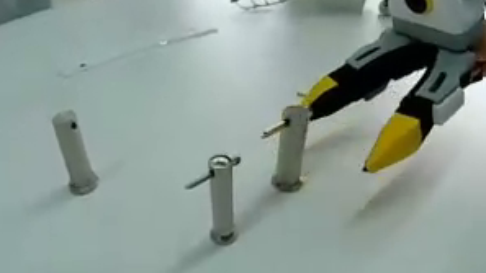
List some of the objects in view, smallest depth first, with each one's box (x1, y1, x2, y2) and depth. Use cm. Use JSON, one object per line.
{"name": "gray metal cylinder", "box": [208, 155, 237, 245], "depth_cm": 21.7}
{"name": "gray metal cylinder", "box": [52, 110, 98, 195], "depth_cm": 23.7}
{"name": "gray metal cylinder", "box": [272, 105, 311, 193], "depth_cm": 26.4}

